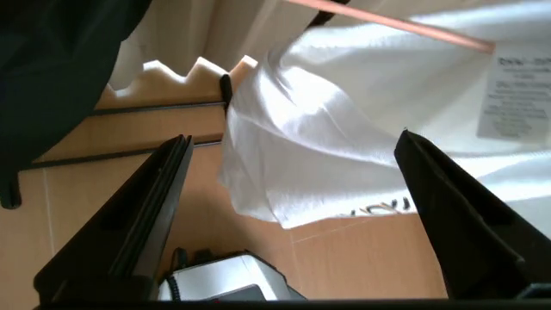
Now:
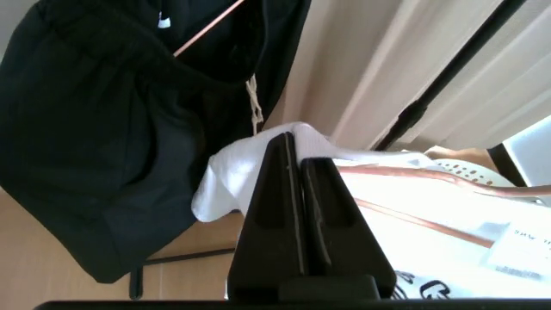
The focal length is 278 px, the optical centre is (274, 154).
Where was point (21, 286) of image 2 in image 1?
out of view
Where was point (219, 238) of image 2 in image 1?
[118, 139]
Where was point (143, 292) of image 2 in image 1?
[22, 200]
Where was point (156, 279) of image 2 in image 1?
[38, 185]
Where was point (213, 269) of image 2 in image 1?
[115, 173]
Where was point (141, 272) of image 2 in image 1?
[16, 180]
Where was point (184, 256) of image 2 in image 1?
[74, 159]
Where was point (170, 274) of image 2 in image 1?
[57, 179]
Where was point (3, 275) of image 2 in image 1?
out of view
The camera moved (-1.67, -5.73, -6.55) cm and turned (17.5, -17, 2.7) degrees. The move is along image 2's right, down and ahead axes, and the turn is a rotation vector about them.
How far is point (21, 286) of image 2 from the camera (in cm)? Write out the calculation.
Same point in image 1: out of view, so can't triangulate
Depth ≈ 96.3 cm
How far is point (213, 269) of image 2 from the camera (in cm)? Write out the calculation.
Same point in image 1: (115, 173)
Lens distortion: small
Corrected for the turn = (115, 173) rotated by (-17.5, 17, -2.7) degrees = (207, 261)
Disparity in y = 261 - 269 = -8 px, too small to triangulate
Depth ≈ 108.5 cm
